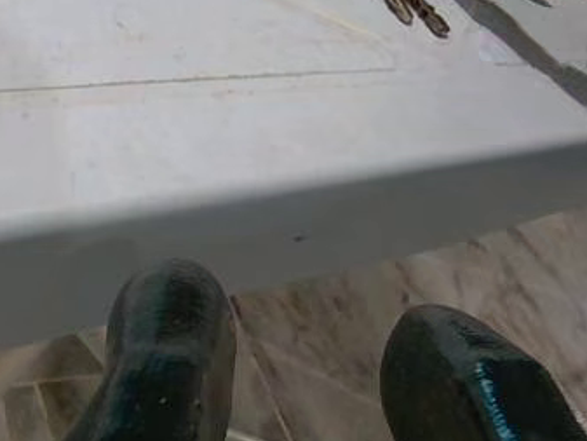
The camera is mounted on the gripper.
Using depth, how far is the spot at (x=312, y=128) from the spot at (x=178, y=326)? Answer in centimeters. A rough figure will do.
9cm
Using depth, how far is the spot at (x=305, y=147) from the spot at (x=380, y=223)? Answer in centimeters. A rough figure will do.
3cm
Using depth, how far is the spot at (x=270, y=318) from the spot at (x=208, y=84)? Answer in centimeters. A rough figure will do.
87cm
Give the depth of the spot at (x=178, y=326) relative to the camera. Answer in centimeters. A rough figure will do.
8cm
Depth reading at the spot at (x=208, y=84)? Answer in centimeters. A rough figure will do.
16cm
